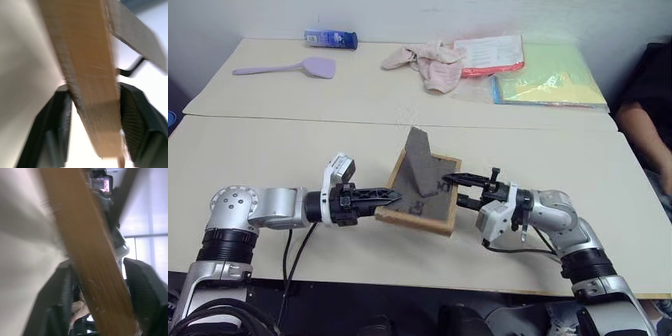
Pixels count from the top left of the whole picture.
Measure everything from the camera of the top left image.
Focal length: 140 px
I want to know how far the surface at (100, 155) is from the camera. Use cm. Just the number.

11.8

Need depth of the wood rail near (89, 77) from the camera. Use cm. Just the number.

6.9

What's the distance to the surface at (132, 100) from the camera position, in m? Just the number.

0.069

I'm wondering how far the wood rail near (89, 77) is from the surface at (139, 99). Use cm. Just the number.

2.7

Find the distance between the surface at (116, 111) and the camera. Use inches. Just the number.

3.1

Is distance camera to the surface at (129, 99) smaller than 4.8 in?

Yes.

